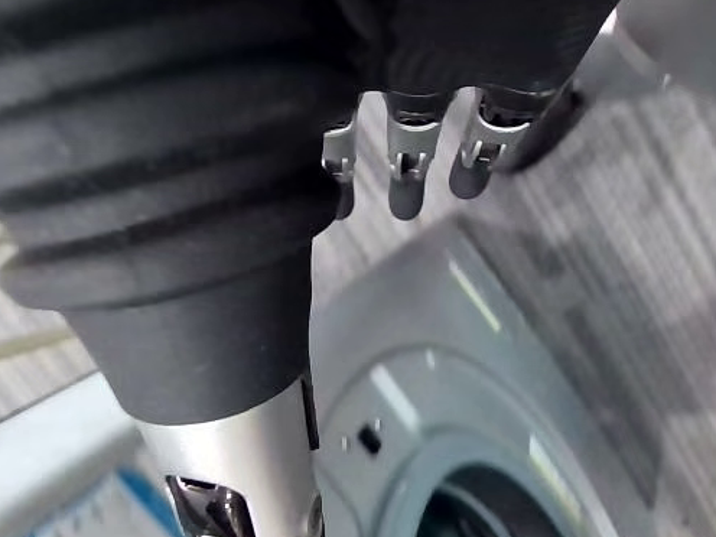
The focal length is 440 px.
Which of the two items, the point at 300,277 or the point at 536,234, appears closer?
the point at 300,277

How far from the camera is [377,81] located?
0.076 metres

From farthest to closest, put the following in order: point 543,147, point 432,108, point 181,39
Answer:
point 543,147, point 432,108, point 181,39

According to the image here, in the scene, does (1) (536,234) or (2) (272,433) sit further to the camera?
(1) (536,234)

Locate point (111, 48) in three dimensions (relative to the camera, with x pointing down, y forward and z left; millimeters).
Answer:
(-20, 41, 23)

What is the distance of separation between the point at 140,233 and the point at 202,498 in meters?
0.046

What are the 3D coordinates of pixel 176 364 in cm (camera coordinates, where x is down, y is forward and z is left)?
(1.3, 5.8, 2.5)

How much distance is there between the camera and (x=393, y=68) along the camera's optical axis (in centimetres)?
7.6

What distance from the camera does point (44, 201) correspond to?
47 millimetres

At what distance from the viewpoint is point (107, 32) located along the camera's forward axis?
0.133 ft

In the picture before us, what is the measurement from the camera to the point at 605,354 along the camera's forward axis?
64.8 centimetres

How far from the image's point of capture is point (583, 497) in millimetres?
466

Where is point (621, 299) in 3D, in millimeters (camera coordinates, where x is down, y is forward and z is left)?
(45, 633, -365)

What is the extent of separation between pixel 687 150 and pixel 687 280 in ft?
0.554

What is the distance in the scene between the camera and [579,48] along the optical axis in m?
0.086

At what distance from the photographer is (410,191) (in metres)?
0.219

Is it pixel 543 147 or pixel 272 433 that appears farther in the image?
pixel 543 147

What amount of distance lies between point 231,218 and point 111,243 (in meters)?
0.014

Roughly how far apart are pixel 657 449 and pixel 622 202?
0.376 meters

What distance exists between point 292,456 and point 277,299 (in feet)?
0.095

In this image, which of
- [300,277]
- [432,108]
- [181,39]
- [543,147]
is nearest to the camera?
[181,39]

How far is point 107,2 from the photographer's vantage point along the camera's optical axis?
1.56 inches

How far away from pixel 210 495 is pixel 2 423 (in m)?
0.162
